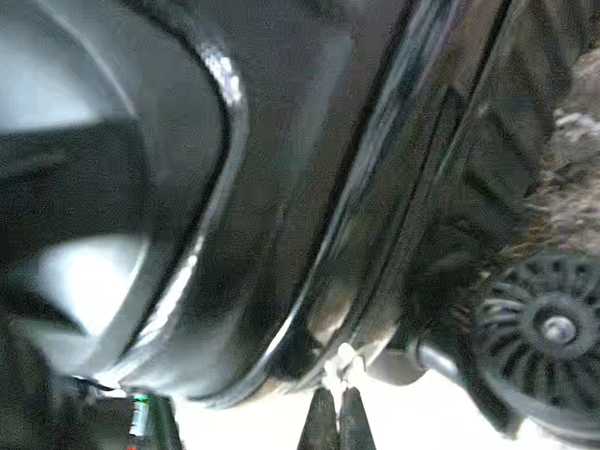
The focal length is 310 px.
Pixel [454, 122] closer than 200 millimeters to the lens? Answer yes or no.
Yes.
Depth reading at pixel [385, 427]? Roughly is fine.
167 millimeters.
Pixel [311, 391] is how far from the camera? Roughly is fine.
It's roughly 102 millimeters from the lens.
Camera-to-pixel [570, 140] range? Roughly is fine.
136 millimeters, roughly.
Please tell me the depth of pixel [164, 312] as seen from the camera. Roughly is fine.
The camera is 76 millimeters from pixel [164, 312].
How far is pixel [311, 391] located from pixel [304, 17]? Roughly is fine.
~97 millimeters
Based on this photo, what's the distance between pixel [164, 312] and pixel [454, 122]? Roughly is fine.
About 92 millimeters.
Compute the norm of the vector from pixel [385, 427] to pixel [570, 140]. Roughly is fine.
Approximately 165 millimeters.
